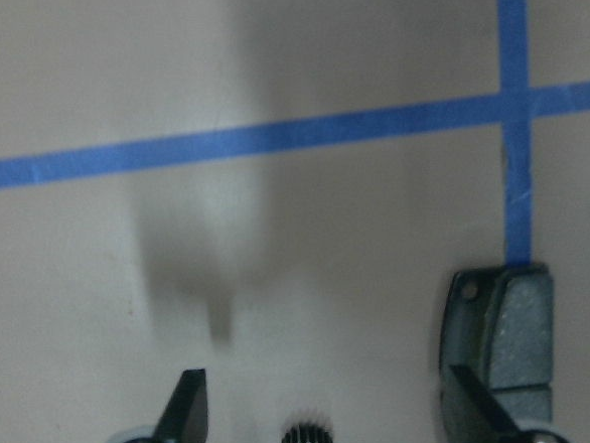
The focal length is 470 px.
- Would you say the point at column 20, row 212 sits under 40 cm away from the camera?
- Yep.
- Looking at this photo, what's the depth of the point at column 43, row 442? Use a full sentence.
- The distance from the camera to the point at column 43, row 442 is 18.8 cm.
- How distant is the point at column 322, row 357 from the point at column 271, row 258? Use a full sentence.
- The point at column 271, row 258 and the point at column 322, row 357 sit about 4.5 cm from each other.
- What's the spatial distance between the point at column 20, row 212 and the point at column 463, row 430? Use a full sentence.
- From the point at column 20, row 212 to the point at column 463, row 430 it is 16.4 cm.
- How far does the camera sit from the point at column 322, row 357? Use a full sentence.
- Relative to the camera, the point at column 322, row 357 sits at a depth of 18.4 cm.
